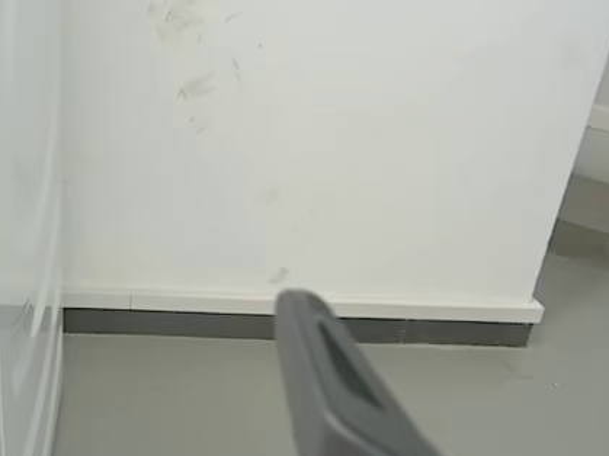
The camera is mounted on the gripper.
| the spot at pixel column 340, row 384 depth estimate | 97 millimeters |
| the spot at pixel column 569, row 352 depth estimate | 1161 millimeters |
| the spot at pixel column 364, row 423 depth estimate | 90 millimeters |
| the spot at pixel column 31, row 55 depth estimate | 515 millimeters |
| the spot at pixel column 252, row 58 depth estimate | 917 millimeters |
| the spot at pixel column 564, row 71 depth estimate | 991 millimeters |
